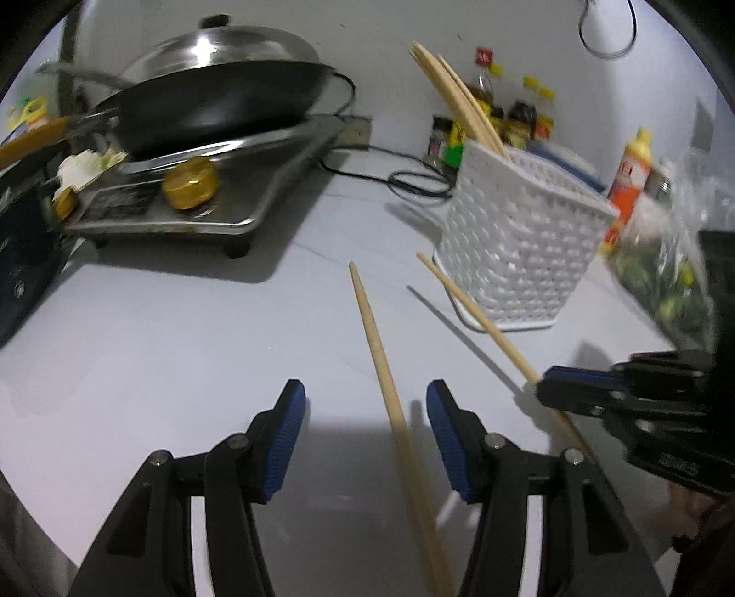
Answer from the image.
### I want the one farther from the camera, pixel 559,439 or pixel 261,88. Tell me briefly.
From the camera's viewpoint, the farther of pixel 559,439 and pixel 261,88 is pixel 261,88.

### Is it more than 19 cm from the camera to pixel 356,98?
yes

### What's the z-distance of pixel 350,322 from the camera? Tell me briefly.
Pixel 350,322 has a depth from the camera of 19.2 cm.

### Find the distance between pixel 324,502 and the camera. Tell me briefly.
Pixel 324,502 lies at roughly 11.1 cm from the camera.

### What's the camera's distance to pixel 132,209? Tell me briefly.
Pixel 132,209 has a depth from the camera of 16.3 cm.

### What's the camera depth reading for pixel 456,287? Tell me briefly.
The camera is separated from pixel 456,287 by 20.0 cm.

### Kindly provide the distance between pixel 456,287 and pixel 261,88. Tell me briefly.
Pixel 456,287 and pixel 261,88 sit about 25.0 cm from each other.

